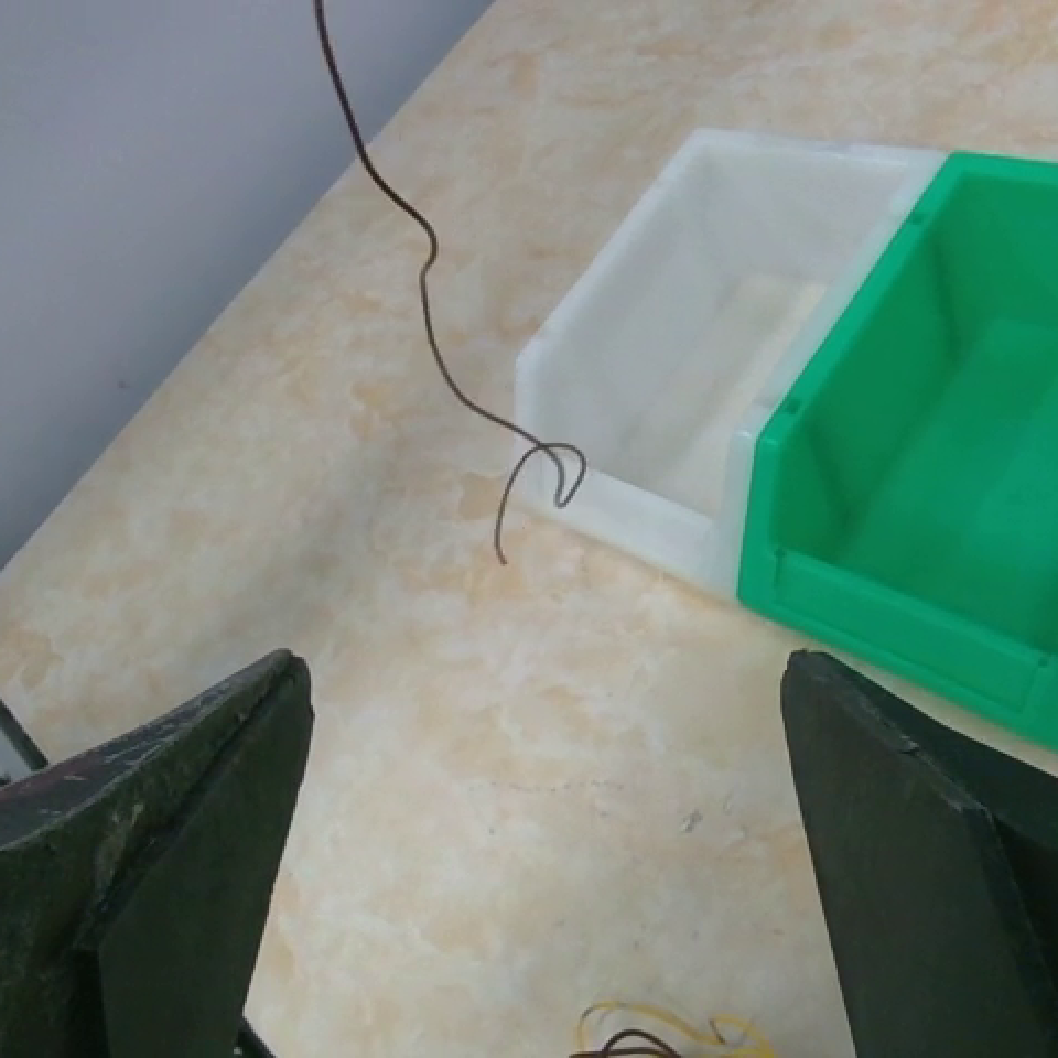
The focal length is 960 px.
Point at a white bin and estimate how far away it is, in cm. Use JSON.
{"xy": [668, 351], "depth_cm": 45.2}
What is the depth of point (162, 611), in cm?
54.1
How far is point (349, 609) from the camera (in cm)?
47.8
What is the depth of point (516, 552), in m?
0.450
